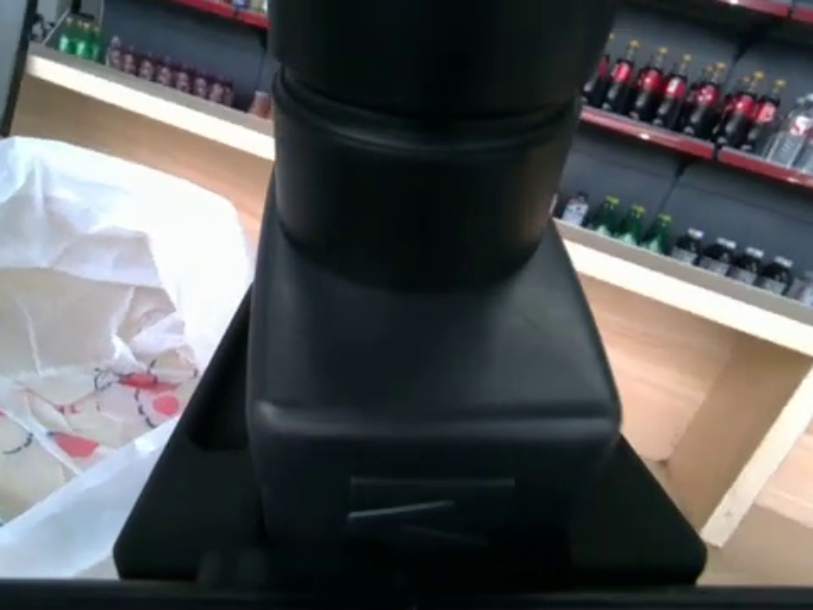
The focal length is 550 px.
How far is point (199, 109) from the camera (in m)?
0.485
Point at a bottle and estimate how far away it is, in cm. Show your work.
Location: (649, 78)
Edges: (638, 119), (660, 47)
Size in pixels = sqrt((660 - 638)**2 + (119 - 47)**2) = 75 px
Real size ~ 23.9 cm
Distance = focal length * real size / size in pixels = 550 * 23.9 / 75 = 175.3 cm
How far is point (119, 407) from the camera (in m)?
0.358
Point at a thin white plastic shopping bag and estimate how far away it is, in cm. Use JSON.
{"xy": [17, 305], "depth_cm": 40.7}
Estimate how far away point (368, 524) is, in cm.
6.2
